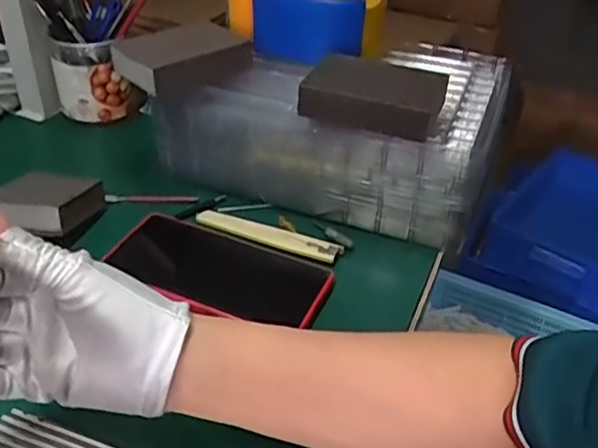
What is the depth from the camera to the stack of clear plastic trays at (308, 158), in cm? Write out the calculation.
Edges: (152, 100), (483, 183)
Real span parallel to the image plane: about 31.0 cm
Apparent span = sqrt((483 - 152)^2 + (183 - 100)^2) = 341 px
Focal length: about 640 px
Distance = focal length * real span / apparent span = 640 * 31.0 / 341 = 58.2 cm
